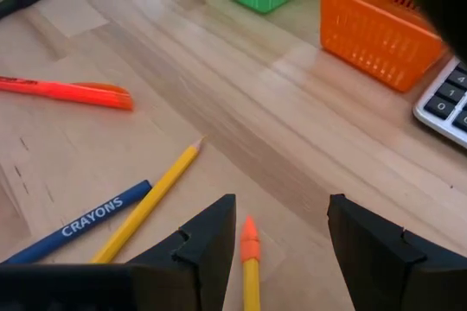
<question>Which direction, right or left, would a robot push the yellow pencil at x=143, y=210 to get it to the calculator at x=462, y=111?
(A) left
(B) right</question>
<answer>B</answer>
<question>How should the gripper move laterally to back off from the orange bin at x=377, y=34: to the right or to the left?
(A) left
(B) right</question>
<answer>A</answer>
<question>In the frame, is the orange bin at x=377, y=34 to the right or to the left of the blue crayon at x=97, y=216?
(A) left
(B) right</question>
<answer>B</answer>
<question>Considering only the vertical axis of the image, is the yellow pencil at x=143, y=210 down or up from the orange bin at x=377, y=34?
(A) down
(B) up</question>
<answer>A</answer>
